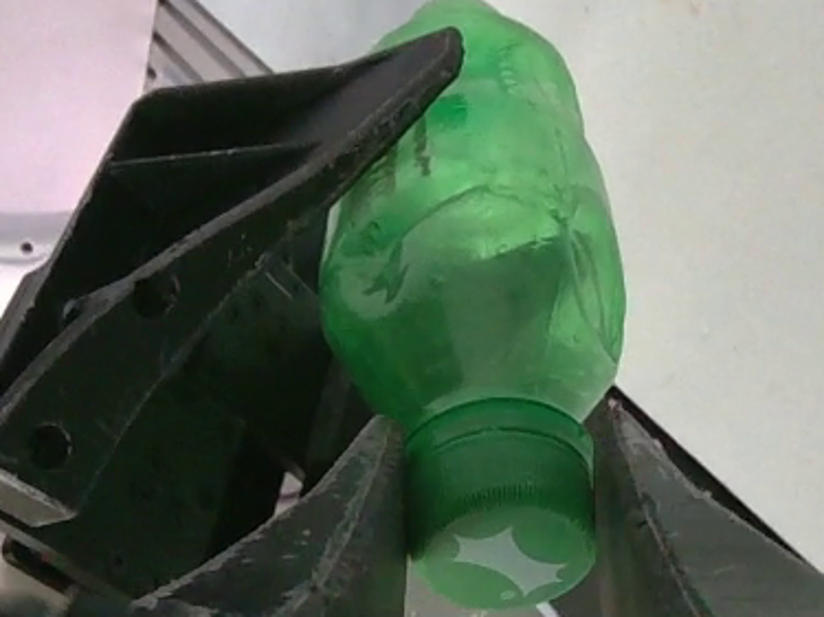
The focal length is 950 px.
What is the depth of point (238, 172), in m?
0.20
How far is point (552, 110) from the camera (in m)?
0.20
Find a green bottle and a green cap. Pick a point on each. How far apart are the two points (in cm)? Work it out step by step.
Green bottle: pixel (471, 275), depth ≈ 16.0 cm
Green cap: pixel (497, 488), depth ≈ 12.8 cm
Offset in the image plane ≈ 3.1 cm
Depth offset = 16.0 − 12.8 = 3.2 cm
Distance = √(offset in the image plane² + depth offset²) = √(3.1² + 3.2²) = 4.5 cm
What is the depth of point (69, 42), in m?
0.71
